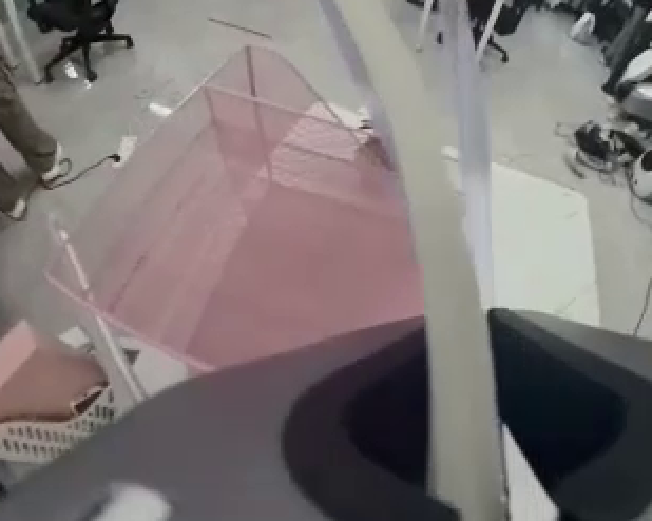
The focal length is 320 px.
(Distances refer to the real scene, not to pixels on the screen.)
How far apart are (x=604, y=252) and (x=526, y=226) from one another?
1.312 metres

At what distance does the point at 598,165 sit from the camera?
1.505 m

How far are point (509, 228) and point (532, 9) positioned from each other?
453.6 cm

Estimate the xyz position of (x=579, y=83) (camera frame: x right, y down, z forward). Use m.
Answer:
(2.275, -1.590, 1.996)

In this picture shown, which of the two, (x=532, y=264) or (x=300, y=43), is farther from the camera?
(x=300, y=43)

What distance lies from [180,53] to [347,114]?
195.2 centimetres

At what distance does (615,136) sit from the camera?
4.894ft

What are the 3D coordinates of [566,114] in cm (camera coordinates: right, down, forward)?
(179.6, -106.5, 178.6)

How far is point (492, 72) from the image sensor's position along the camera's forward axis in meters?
1.985

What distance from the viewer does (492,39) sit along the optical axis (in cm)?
207.4

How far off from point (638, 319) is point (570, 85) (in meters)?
2.209

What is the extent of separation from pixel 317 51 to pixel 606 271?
2344 mm

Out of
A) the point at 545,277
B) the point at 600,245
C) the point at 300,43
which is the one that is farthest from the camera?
the point at 300,43

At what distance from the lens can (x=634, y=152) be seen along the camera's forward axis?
4.752 feet

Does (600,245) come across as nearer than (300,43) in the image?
Yes

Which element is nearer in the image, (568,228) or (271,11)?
(568,228)

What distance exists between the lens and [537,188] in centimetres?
60.4

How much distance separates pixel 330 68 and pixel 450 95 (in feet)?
2.783

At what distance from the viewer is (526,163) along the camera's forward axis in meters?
1.589

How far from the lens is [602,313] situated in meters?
1.205

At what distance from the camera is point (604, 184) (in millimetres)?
1501

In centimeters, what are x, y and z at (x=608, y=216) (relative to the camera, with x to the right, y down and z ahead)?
(164.4, -16.3, 140.6)

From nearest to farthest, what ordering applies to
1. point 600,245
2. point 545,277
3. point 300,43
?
point 545,277, point 600,245, point 300,43
